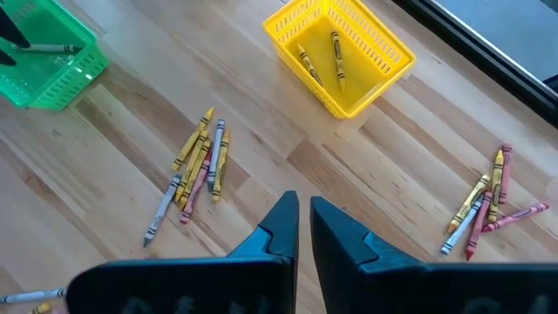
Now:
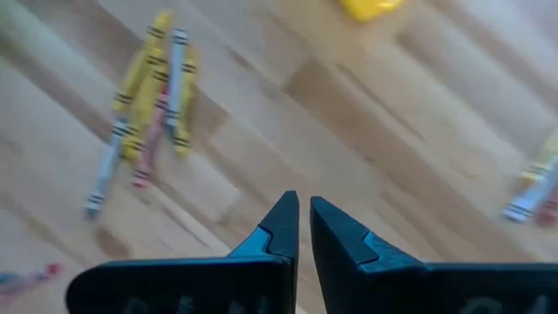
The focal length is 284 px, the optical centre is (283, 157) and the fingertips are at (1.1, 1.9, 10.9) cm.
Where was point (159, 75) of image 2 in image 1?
[205, 148]
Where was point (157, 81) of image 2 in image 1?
[203, 151]
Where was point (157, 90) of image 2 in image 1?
[202, 157]
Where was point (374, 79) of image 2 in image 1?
[346, 155]
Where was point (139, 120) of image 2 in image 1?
[188, 177]
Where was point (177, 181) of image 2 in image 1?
[210, 220]
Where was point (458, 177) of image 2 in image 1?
[406, 223]
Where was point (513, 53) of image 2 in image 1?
[435, 142]
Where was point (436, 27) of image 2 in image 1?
[385, 123]
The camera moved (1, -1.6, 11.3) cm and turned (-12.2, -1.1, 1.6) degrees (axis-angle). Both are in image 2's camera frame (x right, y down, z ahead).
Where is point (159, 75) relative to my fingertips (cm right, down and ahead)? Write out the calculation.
In image 1: (205, 148)
Lens distortion: small
Corrected for the turn = (205, 148) rotated by (12.2, 1.1, -1.6) degrees = (208, 89)
Disparity in x = 208 − 159 = 49 px
Pixels from centre = 208 − 283 = -75 px
Depth = (focal length × move right − pixels from centre × move ahead) / disparity = (284 × 1 − (-75) × 11.3) / 49 = (284 − (-847.5)) / 49 = 1131.5 / 49 = 23.1 cm
Right of the camera = (x − centre x) × depth / focal length = (159 − 283) × 23.1 / 284 = -10.1 cm
Down from the camera = (y − centre y) × depth / focal length = (75 − 157) × 23.1 / 284 = -6.7 cm
From the fingertips = (right, down, depth) − fingertips = (-10.1, -6.7, 23.1) − (1.1, 1.9, 10.9) = (-11.2, -8.6, 12.2) cm
Would the fingertips close on that exact spot? no
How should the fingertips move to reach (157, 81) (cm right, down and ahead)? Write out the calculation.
In image 1: (203, 151)
Lens distortion: small
Corrected for the turn = (203, 151) rotated by (12.2, 1.1, -1.6) degrees = (206, 92)
Disparity in x = 206 − 157 = 49 px
Pixels from centre = 206 − 283 = -77 px
Depth = (focal length × move right − pixels from centre × move ahead) / disparity = (284 × 1 − (-77) × 11.3) / 49 = (284 − (-870.1)) / 49 = 1154.1 / 49 = 23.6 cm
Right of the camera = (x − centre x) × depth / focal length = (157 − 283) × 23.6 / 284 = -10.5 cm
Down from the camera = (y − centre y) × depth / focal length = (81 − 157) × 23.6 / 284 = -6.3 cm
From the fingertips = (right, down, depth) − fingertips = (-10.5, -6.3, 23.6) − (1.1, 1.9, 10.9) = (-11.6, -8.2, 12.7) cm
Would the fingertips close on that exact spot? no
